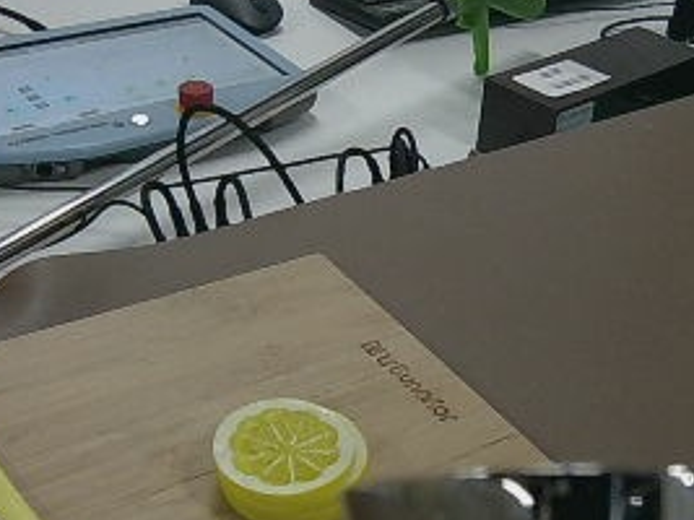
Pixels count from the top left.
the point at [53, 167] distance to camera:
953 mm
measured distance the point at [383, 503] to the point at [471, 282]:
545 mm
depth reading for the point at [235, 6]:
1269 mm
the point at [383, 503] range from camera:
141 mm
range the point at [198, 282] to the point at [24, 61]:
504 mm
